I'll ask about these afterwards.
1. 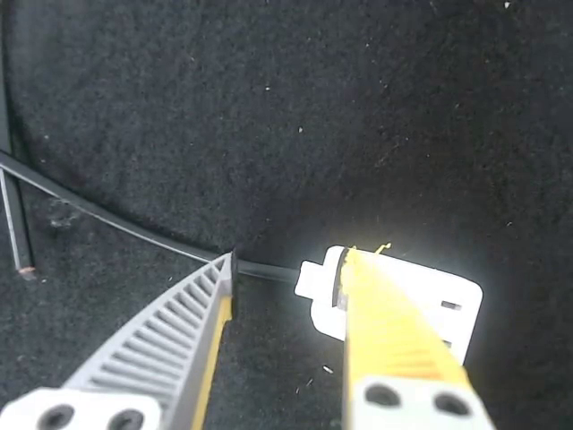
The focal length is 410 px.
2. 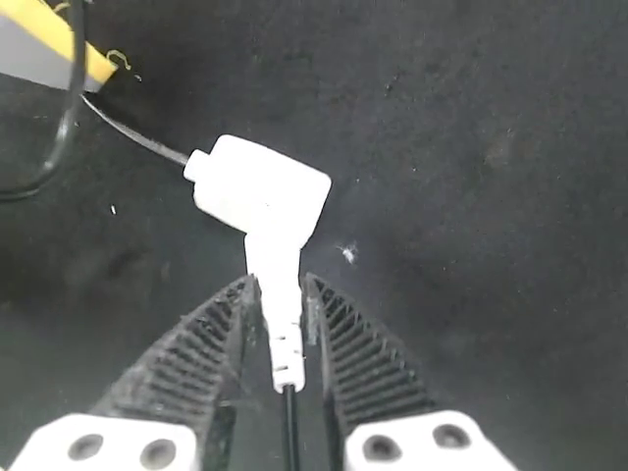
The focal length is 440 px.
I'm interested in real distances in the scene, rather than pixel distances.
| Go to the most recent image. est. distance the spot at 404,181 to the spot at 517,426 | 128 mm |
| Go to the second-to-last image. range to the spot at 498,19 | 140 mm |
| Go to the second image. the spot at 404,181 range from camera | 193 mm |
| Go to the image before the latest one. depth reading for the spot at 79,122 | 134 mm |
